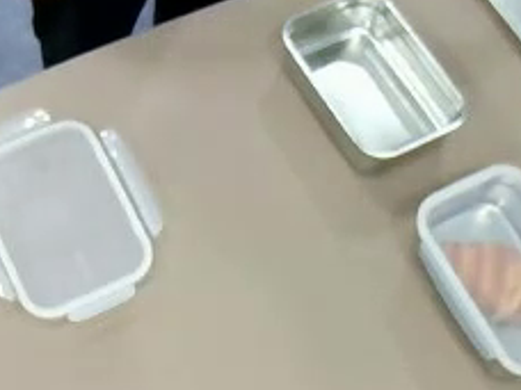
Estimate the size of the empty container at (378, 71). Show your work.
Real size ≈ 18.2 cm
Edge pixels: (323, 2), (419, 146)
Size in the image = √((419 - 323)² + (146 - 2)²) = 173 px
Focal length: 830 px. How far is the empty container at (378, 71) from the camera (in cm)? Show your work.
Depth = focal length × real size / size in the image = 830 × 18.2 / 173 = 87.3 cm
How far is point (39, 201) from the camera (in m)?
0.755
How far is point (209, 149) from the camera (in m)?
0.800
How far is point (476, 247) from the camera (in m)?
0.789
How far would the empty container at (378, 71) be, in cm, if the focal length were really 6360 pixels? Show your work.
Depth = focal length × real size / size in the image = 6360 × 18.2 / 173 = 669.1 cm
